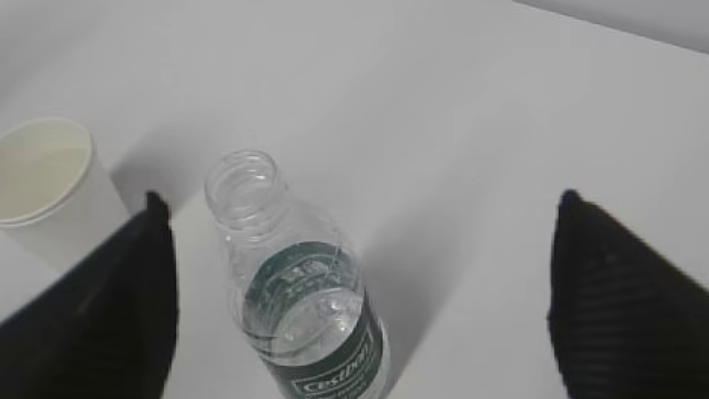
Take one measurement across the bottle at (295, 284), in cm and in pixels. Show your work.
True size ≈ 5.5 cm
Endpoints: (234, 319), (350, 253)
Size in pixels = √((350 - 234)² + (319 - 253)²) = 133 px
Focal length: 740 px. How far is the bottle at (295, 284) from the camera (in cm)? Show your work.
Distance from the camera = focal length · true size / size in pixels = 740 · 5.5 / 133 = 30.6 cm
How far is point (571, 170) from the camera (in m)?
0.453
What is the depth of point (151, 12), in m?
0.644
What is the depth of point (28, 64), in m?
0.626
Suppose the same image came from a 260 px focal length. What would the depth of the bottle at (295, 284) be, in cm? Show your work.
Distance from the camera = focal length · true size / size in pixels = 260 · 5.5 / 133 = 10.8 cm
